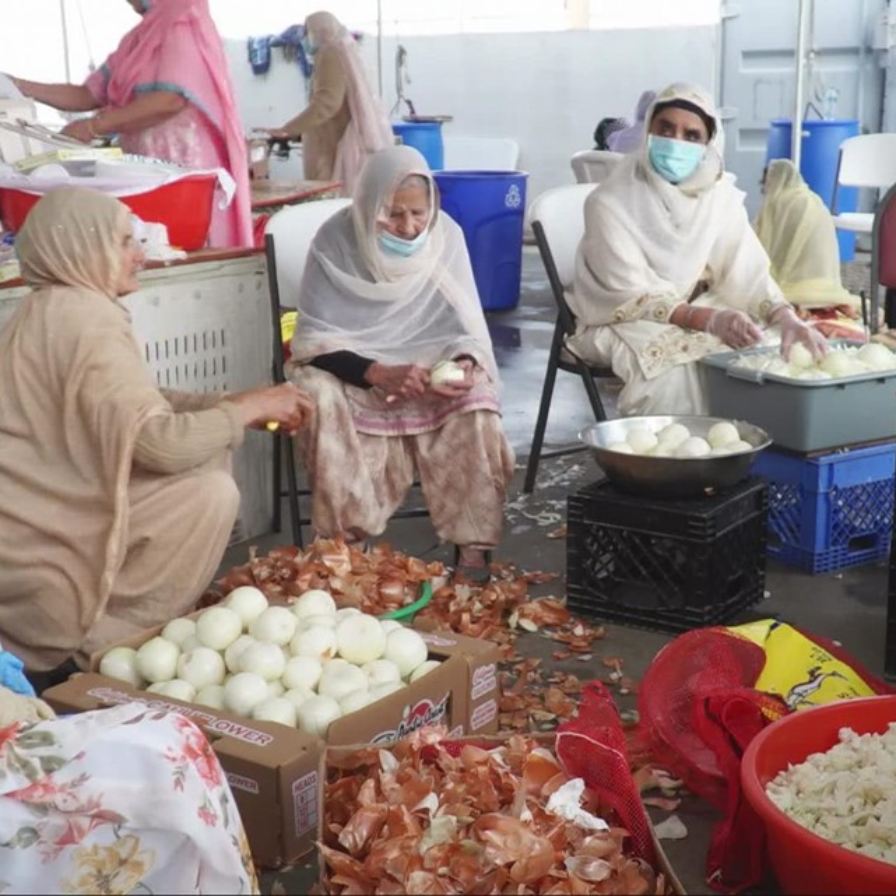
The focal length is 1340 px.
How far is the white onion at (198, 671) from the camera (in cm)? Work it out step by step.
Endpoints: (177, 670), (225, 670)
True size ≈ 10.0 cm
Apparent size = 225 − 177 = 48 px
Depth = focal length × true size ÷ apparent size = 1340 × 10.0 ÷ 48 = 279.2 cm
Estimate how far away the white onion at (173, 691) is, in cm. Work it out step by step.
Endpoints: (150, 684), (194, 696)
True size ≈ 9.4 cm
Apparent size = √((194 − 150)² + (696 − 684)²) = 46 px
Depth = focal length × true size ÷ apparent size = 1340 × 9.4 ÷ 46 = 273.8 cm
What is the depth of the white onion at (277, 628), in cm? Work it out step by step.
Endpoints: (250, 625), (298, 625)
True size ≈ 10.3 cm
Apparent size = 298 − 250 = 48 px
Depth = focal length × true size ÷ apparent size = 1340 × 10.3 ÷ 48 = 287.5 cm
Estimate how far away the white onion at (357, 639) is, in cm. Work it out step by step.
Endpoints: (359, 613), (359, 665)
True size ≈ 11.3 cm
Apparent size = 665 − 613 = 52 px
Depth = focal length × true size ÷ apparent size = 1340 × 11.3 ÷ 52 = 291.2 cm
